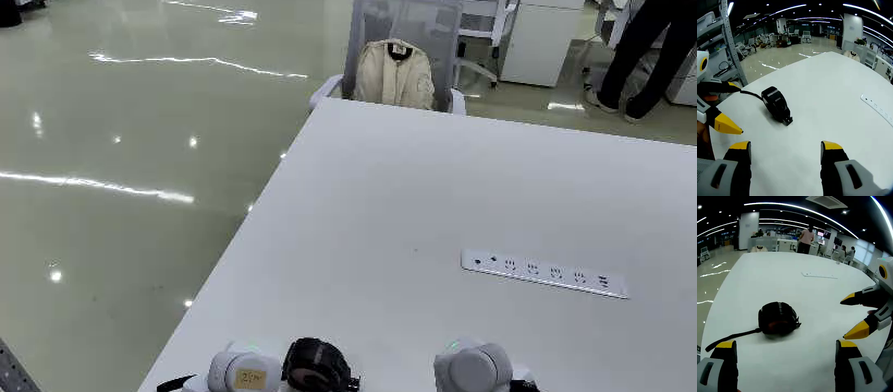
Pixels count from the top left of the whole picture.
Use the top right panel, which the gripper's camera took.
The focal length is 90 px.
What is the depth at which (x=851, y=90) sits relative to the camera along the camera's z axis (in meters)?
0.345

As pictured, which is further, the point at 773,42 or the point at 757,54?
the point at 773,42

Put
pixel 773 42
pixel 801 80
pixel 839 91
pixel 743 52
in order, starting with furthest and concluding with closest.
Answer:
pixel 773 42, pixel 743 52, pixel 801 80, pixel 839 91

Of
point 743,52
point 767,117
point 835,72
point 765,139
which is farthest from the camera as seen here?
point 743,52

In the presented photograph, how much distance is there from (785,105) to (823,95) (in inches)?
6.51

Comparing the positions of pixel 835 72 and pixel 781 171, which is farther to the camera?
pixel 835 72

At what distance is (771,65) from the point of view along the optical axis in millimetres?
2419

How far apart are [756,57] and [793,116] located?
12.564 ft

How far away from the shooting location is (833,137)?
20.9cm

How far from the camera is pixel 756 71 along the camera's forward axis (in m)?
2.262

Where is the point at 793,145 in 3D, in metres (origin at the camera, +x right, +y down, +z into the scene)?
(-0.001, 0.121, 0.201)

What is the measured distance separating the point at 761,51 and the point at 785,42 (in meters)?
1.314

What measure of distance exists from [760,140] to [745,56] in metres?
4.673

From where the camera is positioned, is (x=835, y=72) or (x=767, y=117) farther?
(x=835, y=72)

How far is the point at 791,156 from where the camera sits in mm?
180

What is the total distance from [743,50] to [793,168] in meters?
4.807

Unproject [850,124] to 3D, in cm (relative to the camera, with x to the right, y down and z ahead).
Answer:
(18.0, 8.3, 23.2)

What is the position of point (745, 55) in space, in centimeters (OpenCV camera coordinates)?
(-241.3, -217.1, 346.5)

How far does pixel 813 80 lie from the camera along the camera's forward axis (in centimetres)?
39.6

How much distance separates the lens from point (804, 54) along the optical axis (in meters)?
3.039

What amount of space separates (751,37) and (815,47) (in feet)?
12.982

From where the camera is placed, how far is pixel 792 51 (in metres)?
3.320

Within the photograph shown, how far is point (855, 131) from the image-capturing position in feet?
0.701
